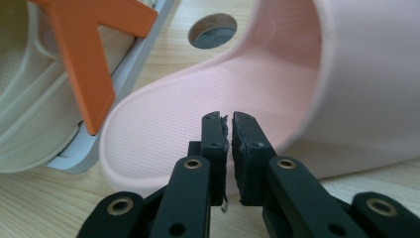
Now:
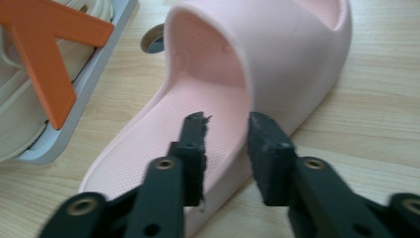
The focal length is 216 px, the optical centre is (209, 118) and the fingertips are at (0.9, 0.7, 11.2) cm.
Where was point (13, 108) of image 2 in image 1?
[45, 108]
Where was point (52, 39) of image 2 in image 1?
[93, 25]
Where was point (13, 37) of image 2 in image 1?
[51, 21]
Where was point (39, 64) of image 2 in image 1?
[78, 56]
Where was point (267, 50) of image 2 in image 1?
out of view
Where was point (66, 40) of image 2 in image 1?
[107, 27]
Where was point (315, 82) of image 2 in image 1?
out of view
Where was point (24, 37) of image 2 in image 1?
[64, 21]
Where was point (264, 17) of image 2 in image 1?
out of view
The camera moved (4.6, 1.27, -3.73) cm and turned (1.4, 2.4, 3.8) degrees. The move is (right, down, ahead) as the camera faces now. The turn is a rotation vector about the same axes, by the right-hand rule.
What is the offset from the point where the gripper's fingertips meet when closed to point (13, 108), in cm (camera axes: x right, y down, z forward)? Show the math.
Same point in image 1: (45, 108)
Lens distortion: small
Without the rotation = (45, 108) rotated by (-1.4, -2.4, -3.8) degrees = (30, 125)
Shift in x = 30 − 13 = 17 px
Pixels from centre = 30 − 209 = -179 px
Depth = (focal length × move right − pixels from centre × move ahead) ÷ shift = (216 × 4.6 − (-179) × (-3.73)) ÷ 17 = (993.6 − 667.67) ÷ 17 = 325.93 ÷ 17 = 19.2 cm
Right of the camera ≈ -17.6 cm
Down from the camera ≈ -0.9 cm
From the fingertips = (right, down, depth) − fingertips = (-17.6, -0.9, 19.2) − (0.9, 0.7, 11.2) = (-18.5, -1.6, 8.0) cm
Would closing now pinch that exact spot? no
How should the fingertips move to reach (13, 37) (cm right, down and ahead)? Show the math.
Same point in image 1: (51, 21)
Lens distortion: small
Without the rotation = (51, 21) rotated by (-1.4, -2.4, -3.8) degrees = (32, 35)
Shift in x = 32 − 13 = 19 px
Pixels from centre = 32 − 209 = -177 px
Depth = (focal length × move right − pixels from centre × move ahead) ÷ shift = (216 × 4.6 − (-177) × (-3.73)) ÷ 19 = (993.6 − 660.21) ÷ 19 = 333.39 ÷ 19 = 17.5 cm
Right of the camera ≈ -16.0 cm
Down from the camera ≈ -6.7 cm
From the fingertips = (right, down, depth) − fingertips = (-16.0, -6.7, 17.5) − (0.9, 0.7, 11.2) = (-16.9, -7.4, 6.3) cm
Would closing now pinch that exact spot? no
